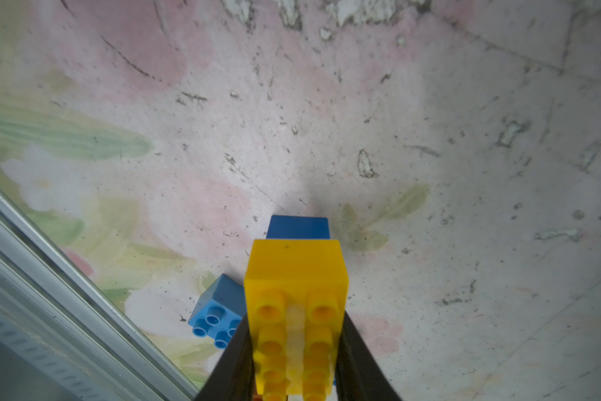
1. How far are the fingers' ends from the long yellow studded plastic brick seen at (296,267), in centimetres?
I'd put it at 3.6 centimetres.
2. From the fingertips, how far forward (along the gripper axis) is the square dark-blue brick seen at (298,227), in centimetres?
Still 3.8 centimetres.
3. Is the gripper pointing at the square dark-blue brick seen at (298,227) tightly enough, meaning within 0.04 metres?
Yes
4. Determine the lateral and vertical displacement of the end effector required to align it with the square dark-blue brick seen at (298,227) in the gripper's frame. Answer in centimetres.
Go 0.3 centimetres right and 2.1 centimetres up.
